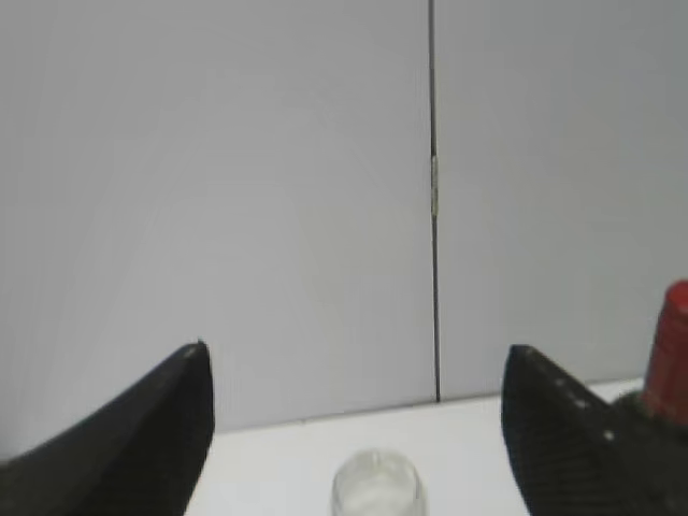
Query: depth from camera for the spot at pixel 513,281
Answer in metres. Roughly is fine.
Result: Looks like 0.45 m.
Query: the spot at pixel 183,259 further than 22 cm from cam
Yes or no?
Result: yes
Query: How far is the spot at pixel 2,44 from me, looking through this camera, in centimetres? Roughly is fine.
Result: It's roughly 35 cm from the lens.
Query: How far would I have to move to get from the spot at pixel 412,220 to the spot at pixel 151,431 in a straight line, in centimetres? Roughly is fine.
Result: About 35 cm apart.
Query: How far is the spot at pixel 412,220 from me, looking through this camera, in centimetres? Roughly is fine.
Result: It's roughly 42 cm from the lens.
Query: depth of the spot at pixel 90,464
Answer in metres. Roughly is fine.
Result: That's 0.07 m.
